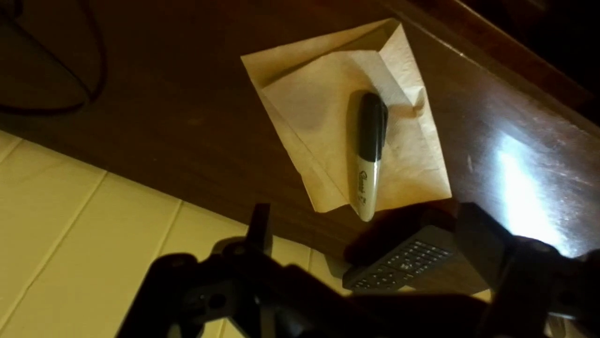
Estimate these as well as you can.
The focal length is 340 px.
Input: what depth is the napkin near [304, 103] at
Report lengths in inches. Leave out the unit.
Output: 9.4
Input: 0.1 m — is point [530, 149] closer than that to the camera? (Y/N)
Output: N
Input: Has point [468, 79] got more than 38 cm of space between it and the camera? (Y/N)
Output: N
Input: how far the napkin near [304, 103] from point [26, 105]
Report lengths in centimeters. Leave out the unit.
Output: 23.9
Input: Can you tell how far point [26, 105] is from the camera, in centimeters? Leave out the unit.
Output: 28.9
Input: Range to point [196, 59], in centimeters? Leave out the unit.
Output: 23.1
